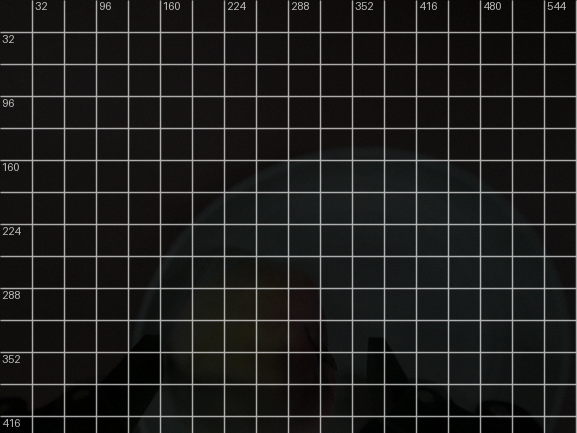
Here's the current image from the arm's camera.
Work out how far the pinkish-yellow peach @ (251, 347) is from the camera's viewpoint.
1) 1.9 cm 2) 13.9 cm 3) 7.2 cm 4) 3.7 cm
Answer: 2) 13.9 cm
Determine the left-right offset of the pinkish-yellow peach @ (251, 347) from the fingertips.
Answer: Left by 0.5 cm
